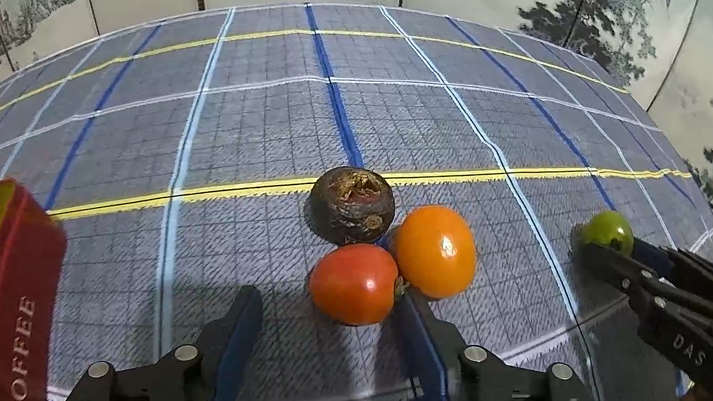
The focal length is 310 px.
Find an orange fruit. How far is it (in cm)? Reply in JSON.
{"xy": [435, 250], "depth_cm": 11.3}
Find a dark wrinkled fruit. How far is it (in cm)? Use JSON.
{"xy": [352, 205], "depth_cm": 13.1}
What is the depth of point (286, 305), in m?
0.127
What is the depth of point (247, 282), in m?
0.132
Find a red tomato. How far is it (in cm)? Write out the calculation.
Position in the image: (354, 283)
Edge pixels: (307, 285), (396, 285)
Size in the image = 396 - 307 = 89 px
True size ≈ 3.3 cm
Depth = focal length × true size / size in the image = 310 × 3.3 / 89 = 11.5 cm
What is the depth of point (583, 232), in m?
0.147
